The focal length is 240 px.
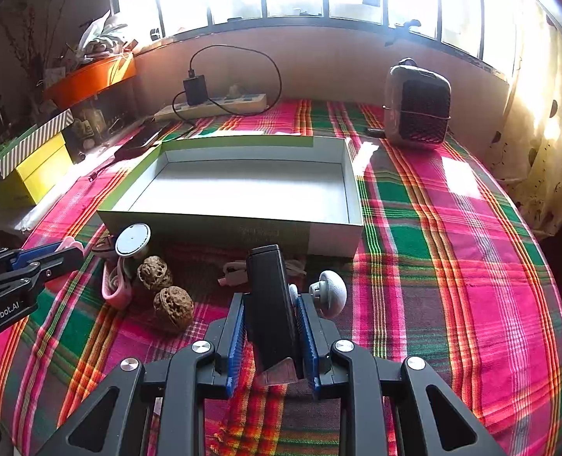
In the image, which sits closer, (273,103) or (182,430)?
(182,430)

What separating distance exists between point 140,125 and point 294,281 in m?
0.575

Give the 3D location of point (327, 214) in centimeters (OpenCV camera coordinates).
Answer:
(4.3, -1.3, 21.8)

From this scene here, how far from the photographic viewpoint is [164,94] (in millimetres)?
536

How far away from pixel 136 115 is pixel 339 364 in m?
0.750

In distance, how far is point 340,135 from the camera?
13.87 inches

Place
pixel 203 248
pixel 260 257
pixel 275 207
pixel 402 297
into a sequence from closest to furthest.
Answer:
pixel 260 257
pixel 402 297
pixel 203 248
pixel 275 207

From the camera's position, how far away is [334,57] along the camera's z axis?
1.445 ft

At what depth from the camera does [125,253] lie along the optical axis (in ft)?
0.502

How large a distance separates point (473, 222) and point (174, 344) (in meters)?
0.317

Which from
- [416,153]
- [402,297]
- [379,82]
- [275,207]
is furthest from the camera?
[379,82]

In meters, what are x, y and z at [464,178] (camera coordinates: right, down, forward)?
(0.277, -0.078, 0.277)

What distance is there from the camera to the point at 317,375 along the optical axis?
63 millimetres

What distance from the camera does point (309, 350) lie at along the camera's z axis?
0.244 feet

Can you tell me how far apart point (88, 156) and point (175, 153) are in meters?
0.327

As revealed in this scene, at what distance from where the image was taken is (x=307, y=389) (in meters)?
0.115

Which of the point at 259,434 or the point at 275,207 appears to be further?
the point at 275,207

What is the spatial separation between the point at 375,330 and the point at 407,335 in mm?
25

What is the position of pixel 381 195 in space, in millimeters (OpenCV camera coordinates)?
(109, -37, 241)

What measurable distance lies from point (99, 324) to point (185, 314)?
0.089 meters

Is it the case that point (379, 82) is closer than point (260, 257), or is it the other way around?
point (260, 257)

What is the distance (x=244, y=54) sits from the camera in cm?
46.1

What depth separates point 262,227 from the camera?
0.173 meters
